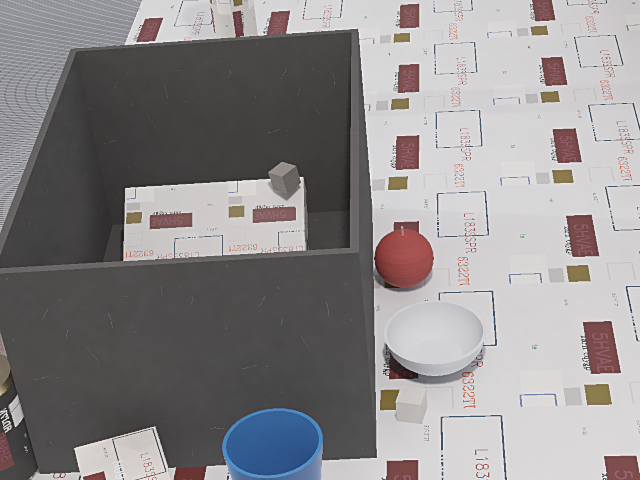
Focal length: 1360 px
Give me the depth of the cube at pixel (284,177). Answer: Depth: 4.5 feet.
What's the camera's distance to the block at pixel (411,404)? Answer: The depth is 4.0 feet.
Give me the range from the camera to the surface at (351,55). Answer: Roughly 4.4 feet.
